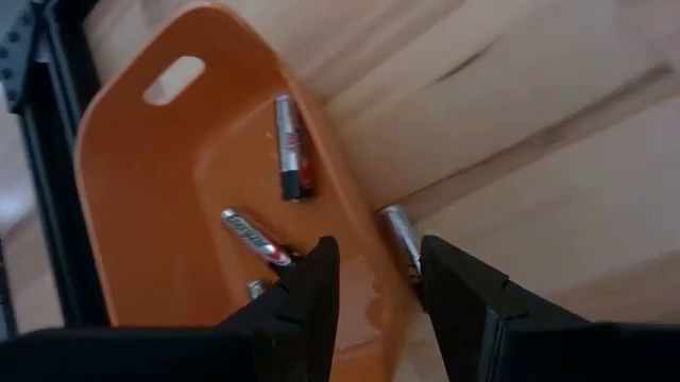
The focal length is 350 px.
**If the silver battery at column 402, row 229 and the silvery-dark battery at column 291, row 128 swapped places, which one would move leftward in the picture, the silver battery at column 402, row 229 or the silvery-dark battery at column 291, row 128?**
The silver battery

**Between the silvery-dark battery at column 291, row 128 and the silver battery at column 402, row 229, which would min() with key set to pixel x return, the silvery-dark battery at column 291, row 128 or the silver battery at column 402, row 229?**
The silvery-dark battery

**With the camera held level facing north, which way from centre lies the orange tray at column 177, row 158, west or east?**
West

